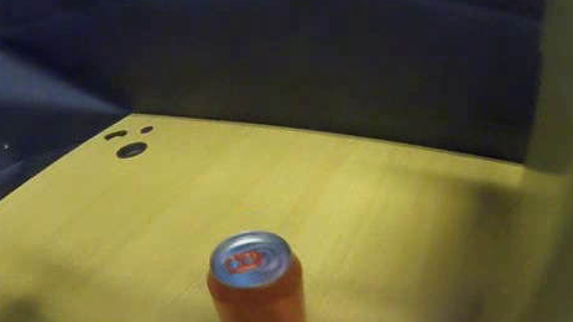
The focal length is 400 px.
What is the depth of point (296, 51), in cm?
46.7
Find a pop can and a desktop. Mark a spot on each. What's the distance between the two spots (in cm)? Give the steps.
Pop can: at (258, 299), depth ≈ 22.8 cm
Desktop: at (55, 291), depth ≈ 37.7 cm
Difference across the image ≈ 24.1 cm
Depth difference = 37.7 − 22.8 = 14.9 cm
Distance = √(difference across the image² + depth difference²) = √(24.1² + 14.9²) = 28.3 cm
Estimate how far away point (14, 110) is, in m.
0.66
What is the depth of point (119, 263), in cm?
40.7
